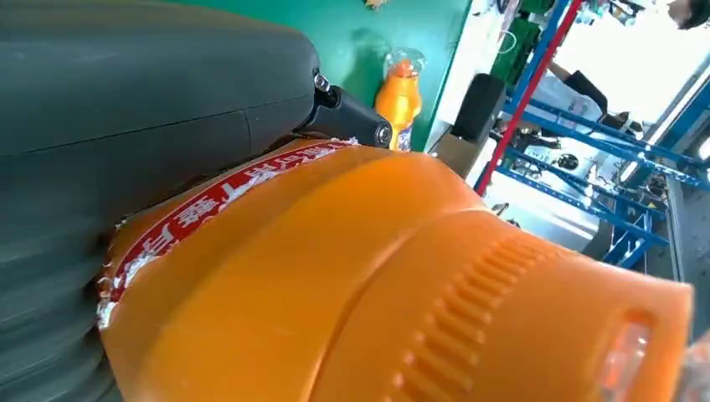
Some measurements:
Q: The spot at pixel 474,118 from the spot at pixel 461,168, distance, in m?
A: 0.200 m
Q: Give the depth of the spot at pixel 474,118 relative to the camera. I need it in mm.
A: 1200 mm
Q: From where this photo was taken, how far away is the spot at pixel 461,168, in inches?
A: 44.4 in
